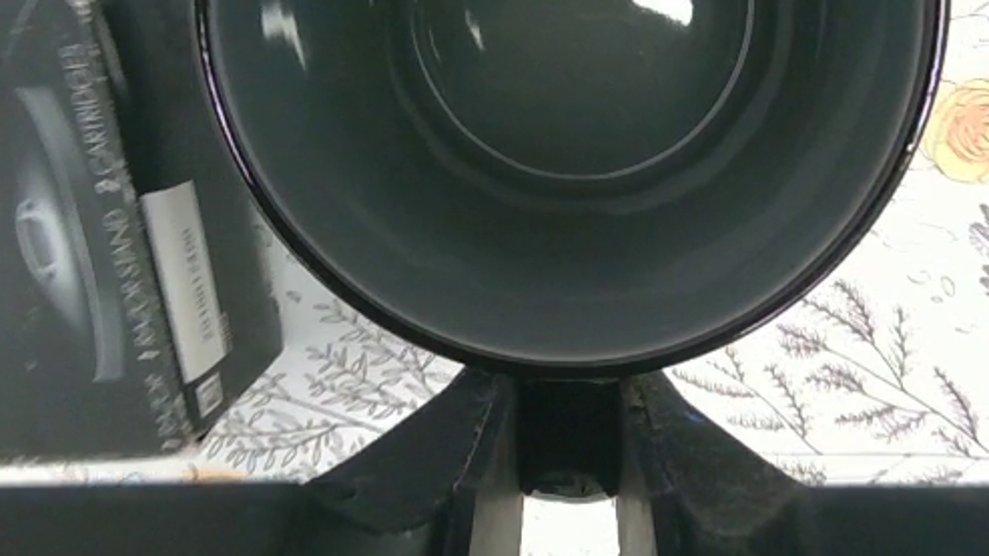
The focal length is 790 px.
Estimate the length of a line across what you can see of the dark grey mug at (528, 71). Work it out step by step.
Actual size ≈ 8.9 cm
Endpoints: (207, 71), (937, 71)
Size in the image = 937 - 207 = 730 px
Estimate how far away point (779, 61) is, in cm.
12.6
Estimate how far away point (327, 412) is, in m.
0.222
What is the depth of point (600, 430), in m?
0.121
